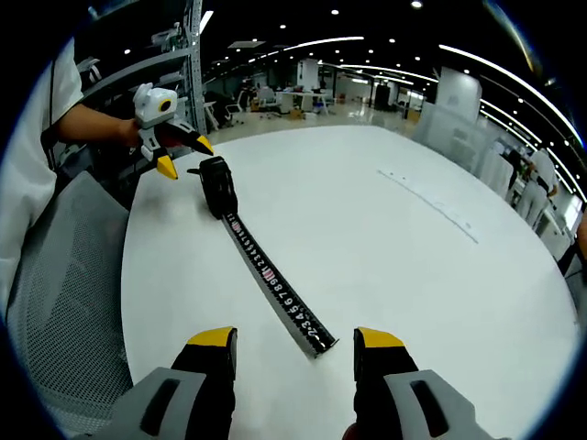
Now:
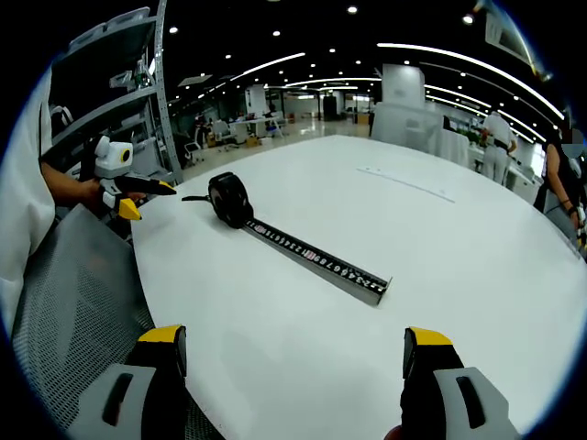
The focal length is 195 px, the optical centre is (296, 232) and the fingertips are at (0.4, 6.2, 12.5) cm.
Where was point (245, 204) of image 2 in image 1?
[231, 194]
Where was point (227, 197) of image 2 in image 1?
[209, 186]
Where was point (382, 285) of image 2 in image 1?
[328, 341]
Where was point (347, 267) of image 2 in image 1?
[299, 304]
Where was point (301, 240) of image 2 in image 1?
[266, 254]
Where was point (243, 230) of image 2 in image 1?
[222, 222]
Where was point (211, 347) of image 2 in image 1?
[152, 336]
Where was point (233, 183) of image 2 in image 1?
[222, 170]
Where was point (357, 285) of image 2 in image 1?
[299, 331]
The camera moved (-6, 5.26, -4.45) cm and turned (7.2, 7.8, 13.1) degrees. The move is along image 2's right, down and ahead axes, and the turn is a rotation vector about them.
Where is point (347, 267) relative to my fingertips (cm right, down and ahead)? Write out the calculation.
Same point in image 1: (299, 304)
Lens distortion: small
With the camera's turn undone = (299, 304) rotated by (-7.2, -7.8, -13.1) degrees = (292, 334)
Shift in y = 334 − 267 = 67 px
Pixels from centre = 334 − 232 = 102 px
Depth = (focal length × move down − pixels from centre × move ahead) ÷ shift = (195 × 5.26 − 102 × (-4.45)) ÷ 67 = (1025.7 − (-453.9)) ÷ 67 = 1479.6 ÷ 67 = 22.1 cm
Right of the camera ≈ 5.9 cm
Down from the camera ≈ 4.1 cm
Offset = (right, down, depth) − fingertips = (5.9, 4.1, 22.1) − (0.4, 6.2, 12.5) = (5.5, -2.1, 9.6) cm
If I closed now, would that point be between the fingertips? no
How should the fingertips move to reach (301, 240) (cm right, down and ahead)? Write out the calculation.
Same point in image 1: (266, 254)
Lens distortion: small
With the camera's turn undone = (266, 254) rotated by (-7.2, -7.8, -13.1) degrees = (246, 290)
Shift in x = 246 − 301 = -55 px
Pixels from centre = 246 − 296 = -50 px
Depth = (focal length × move right − pixels from centre × move ahead) ÷ shift = (195 × (-6) − (-50) × (-4.45)) ÷ (-55) = (-1170 − 222.5) ÷ (-55) = -1392.5 ÷ (-55) = 25.3 cm
Right of the camera = (x − centre x) × depth ÷ focal length = (301 − 296) × 25.3 ÷ 195 = 0.6 cm
Down from the camera = (y − centre y) × depth ÷ focal length = (240 − 232) × 25.3 ÷ 195 = 1.0 cm
Offset = (right, down, depth) − fingertips = (0.6, 1.0, 25.3) − (0.4, 6.2, 12.5) = (0.2, -5.2, 12.8) cm
If I closed now, would that point be between the fingertips? no
